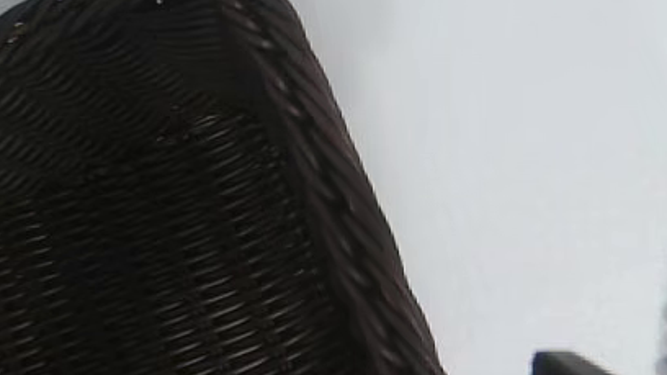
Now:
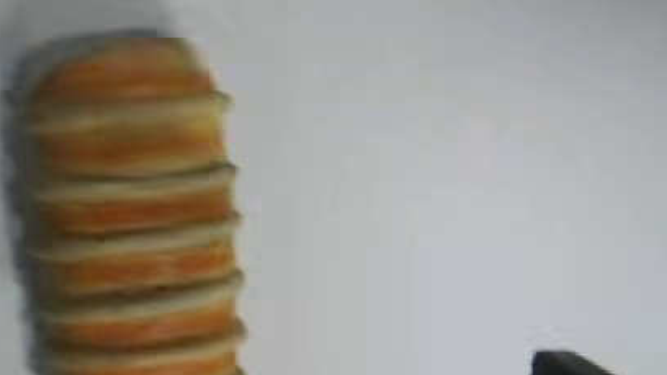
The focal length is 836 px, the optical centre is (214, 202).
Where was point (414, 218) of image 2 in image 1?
out of view
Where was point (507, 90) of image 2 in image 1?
out of view
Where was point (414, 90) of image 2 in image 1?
out of view
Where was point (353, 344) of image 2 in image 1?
out of view
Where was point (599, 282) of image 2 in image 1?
out of view
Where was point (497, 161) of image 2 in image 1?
out of view
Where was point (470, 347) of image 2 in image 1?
out of view
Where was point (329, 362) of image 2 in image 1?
out of view
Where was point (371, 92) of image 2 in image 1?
out of view
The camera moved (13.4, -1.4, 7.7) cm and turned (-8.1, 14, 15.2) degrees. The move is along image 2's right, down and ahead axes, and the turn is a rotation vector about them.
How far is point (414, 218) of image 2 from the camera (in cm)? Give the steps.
In image 1: out of view, so can't triangulate
Depth ~ 23.8 cm
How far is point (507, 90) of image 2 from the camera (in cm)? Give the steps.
In image 1: out of view, so can't triangulate
Depth ~ 23.6 cm
